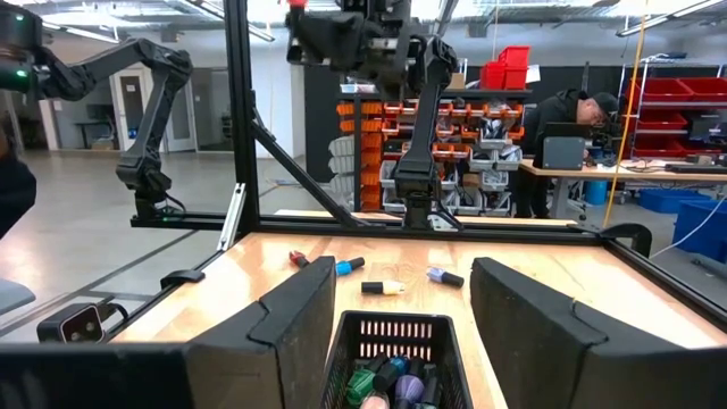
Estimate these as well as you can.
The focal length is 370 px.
Q: Is the tray at (391, 341) still farther away than 14 centimetres along the line the tool tip is pointing? Yes or no?
A: Yes.
Q: Up or down in my own frame, to aim at the tray at (391, 341)?
A: Down.
